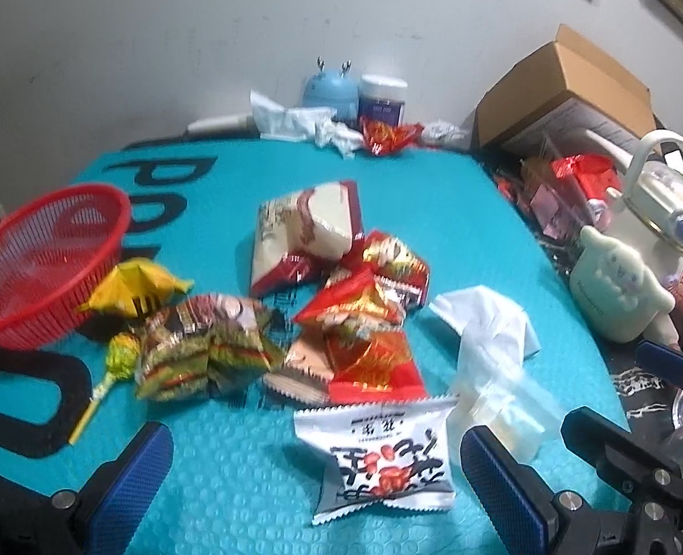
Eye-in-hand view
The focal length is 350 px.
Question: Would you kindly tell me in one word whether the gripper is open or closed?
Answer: Open

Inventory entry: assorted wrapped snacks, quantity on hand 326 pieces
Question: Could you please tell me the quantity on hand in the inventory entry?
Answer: 326 pieces

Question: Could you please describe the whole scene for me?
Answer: A teal textured surface with dark lettering holds a loose group of colourful snack packets, a lollipop and a red plastic basket. Along the back, by a pale wall, are crumpled tissues and two containers, while a cardboard box and assorted clutter sit to the right. Black and blue gripper parts show at the lower edges.

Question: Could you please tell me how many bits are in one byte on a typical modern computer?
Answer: Eight bits

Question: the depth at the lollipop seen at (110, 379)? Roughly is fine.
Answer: Depth: 0.17 m.

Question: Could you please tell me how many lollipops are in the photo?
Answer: There is one lollipop.

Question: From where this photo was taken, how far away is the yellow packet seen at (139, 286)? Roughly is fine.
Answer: Around 0.18 m.

